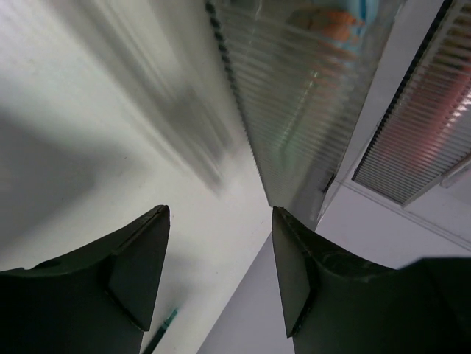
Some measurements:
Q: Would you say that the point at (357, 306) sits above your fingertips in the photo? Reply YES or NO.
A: NO
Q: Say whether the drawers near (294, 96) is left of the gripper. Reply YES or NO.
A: NO
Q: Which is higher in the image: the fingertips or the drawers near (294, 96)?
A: the drawers near (294, 96)
